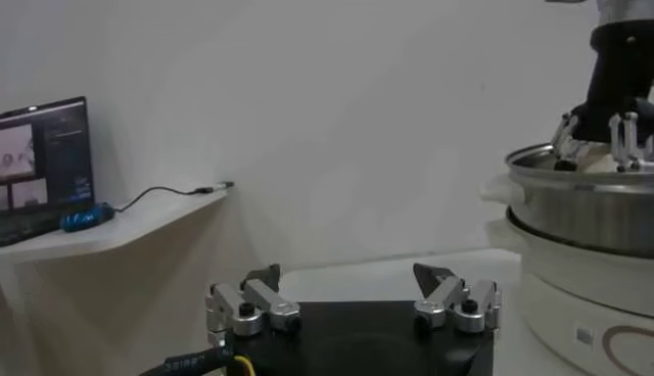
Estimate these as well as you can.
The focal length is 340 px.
measured depth of the spot at pixel (171, 228): 80.0 cm.
distance to the spot at pixel (367, 149) minus distance to the spot at pixel (98, 218): 15.6 cm.
the spot at pixel (188, 248) distance from lens: 80.3 cm.
range to the spot at pixel (380, 73): 66.1 cm.
camera-to-spot at pixel (265, 219) distance: 75.8 cm.
camera range to the spot at pixel (438, 233): 70.1 cm.
